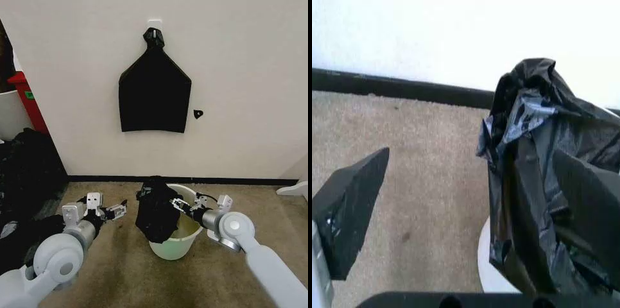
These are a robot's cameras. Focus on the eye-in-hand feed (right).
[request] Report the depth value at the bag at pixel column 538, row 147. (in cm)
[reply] I'd say 25.8 centimeters.
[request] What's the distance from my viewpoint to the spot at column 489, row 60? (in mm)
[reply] Maybe 572 millimeters.
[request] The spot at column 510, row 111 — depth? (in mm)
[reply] It's 284 millimeters away.
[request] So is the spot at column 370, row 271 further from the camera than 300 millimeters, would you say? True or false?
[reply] true
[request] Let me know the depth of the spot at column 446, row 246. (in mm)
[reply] It's 460 millimeters away.
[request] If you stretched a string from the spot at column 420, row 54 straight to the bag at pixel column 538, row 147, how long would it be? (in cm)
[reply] About 38.5 centimeters.
